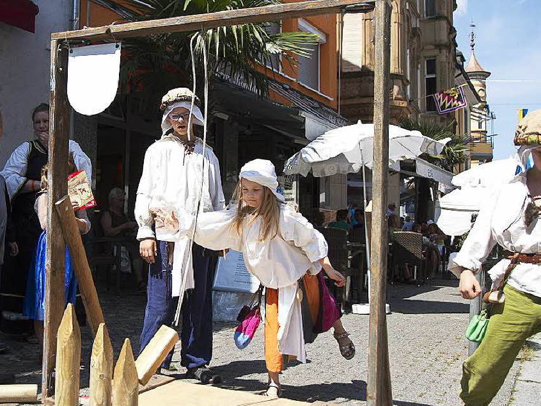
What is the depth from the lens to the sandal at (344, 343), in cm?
448.0
